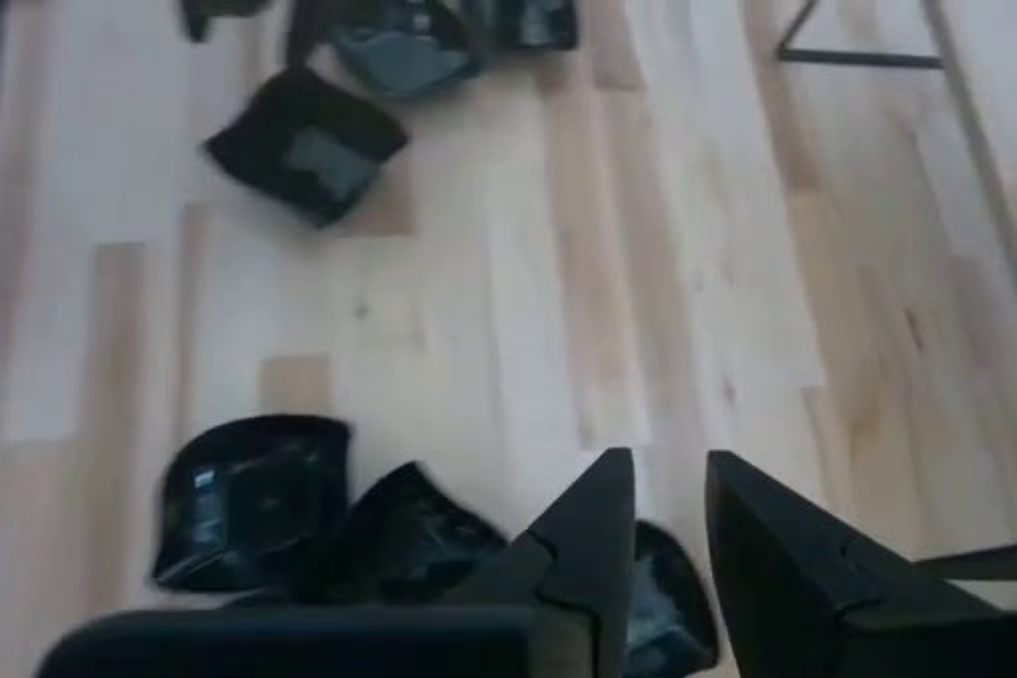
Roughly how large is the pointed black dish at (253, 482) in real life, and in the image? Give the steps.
Physical size ≈ 8.6 cm
Edges: (248, 589), (253, 417)
Size in pixels = √((253 - 248)² + (589 - 417)²) = 172 px
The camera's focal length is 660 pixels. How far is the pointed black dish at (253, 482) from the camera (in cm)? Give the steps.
Depth = focal length · physical size / size in pixels = 660 · 8.6 / 172 = 33.0 cm
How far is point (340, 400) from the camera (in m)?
0.372
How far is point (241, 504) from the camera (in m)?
0.318
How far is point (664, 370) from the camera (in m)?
0.417
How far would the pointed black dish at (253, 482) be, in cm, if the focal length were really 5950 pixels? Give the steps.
Depth = focal length · physical size / size in pixels = 5950 · 8.6 / 172 = 297.5 cm
